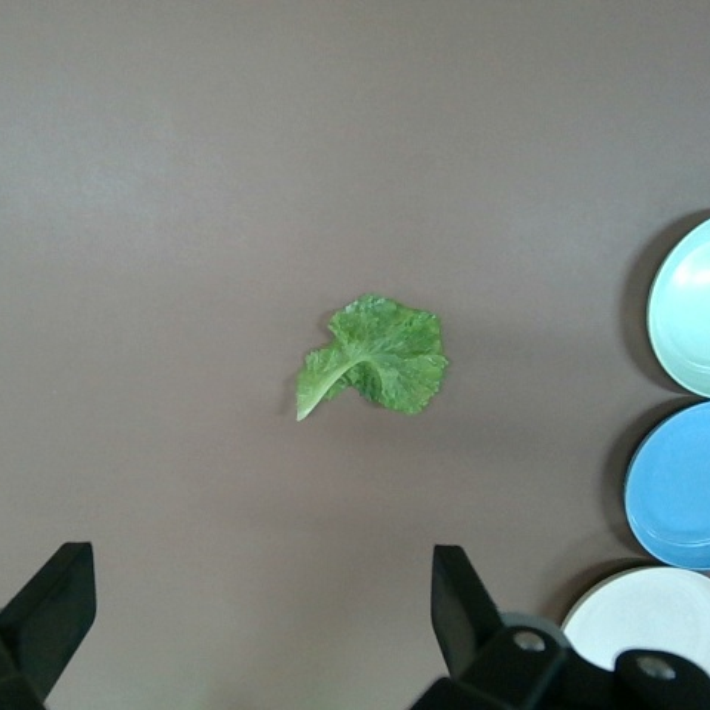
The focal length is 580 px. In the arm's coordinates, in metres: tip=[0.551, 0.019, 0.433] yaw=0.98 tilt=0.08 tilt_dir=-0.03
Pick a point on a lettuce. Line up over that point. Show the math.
Lettuce: at (385, 351)
Spot straight below the gripper: (272, 356)
Offset right in the picture ≈ 0.116 m
Offset up in the picture ≈ 0.005 m
Picture right, in the arm's axes = (cos(yaw), sin(yaw)) = (cos(0.98), sin(0.98)) = (0.557, 0.830)
Picture up, in the arm's axes = (-sin(yaw), cos(yaw)) = (-0.830, 0.557)
Move = offset right * picture right + offset up * picture up = 0.116 * (0.557, 0.830) + 0.005 * (-0.830, 0.557) = (0.060, 0.099) m
Target = tip + move = (0.551, 0.019) + (0.060, 0.099) = (0.611, 0.118) m
Length of the move = sqrt(0.060^2 + 0.099^2) = 0.116 m
Lined up to begin with (within 0.02 m)? 0.116 >= 0.02, so no
